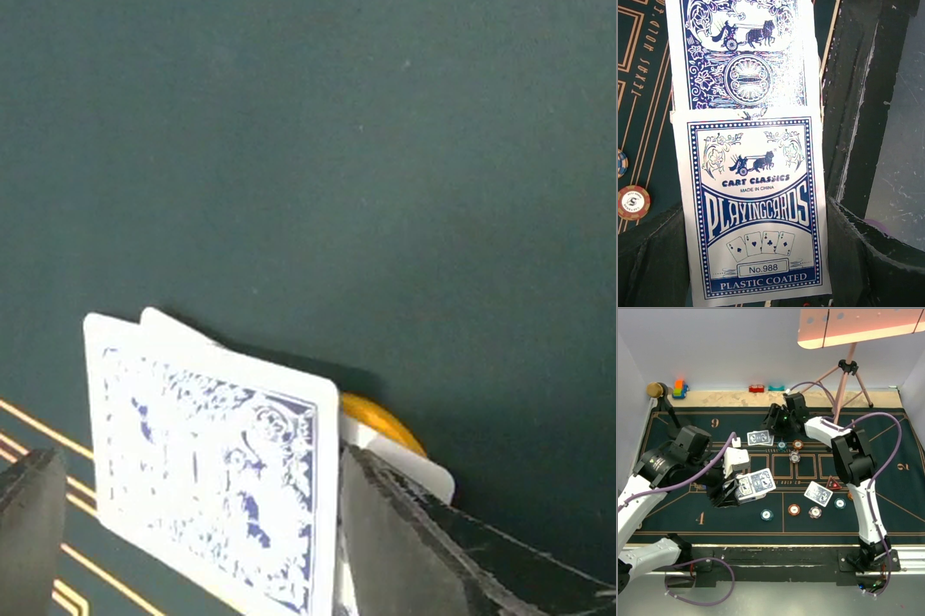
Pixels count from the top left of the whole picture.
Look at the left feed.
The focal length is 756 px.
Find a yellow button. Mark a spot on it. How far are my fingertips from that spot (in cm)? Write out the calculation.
Where the fingertips would meet: at (194, 506), depth ~ 14.8 cm
Yellow button: at (377, 417), depth ~ 15.0 cm
Ahead = object depth - fingertip depth = 15.0 - 14.8 = 0.2 cm
Right of the fingertips ~ 3.6 cm
Down from the fingertips ~ -1.7 cm
Straight-line distance = sqrt(ahead**2 + right**2 + down**2) = sqrt(0.2**2 + 3.6**2 + (-1.7)**2) = 4.0 cm
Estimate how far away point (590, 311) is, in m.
0.120
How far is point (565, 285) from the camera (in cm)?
12.2
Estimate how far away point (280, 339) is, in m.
0.166
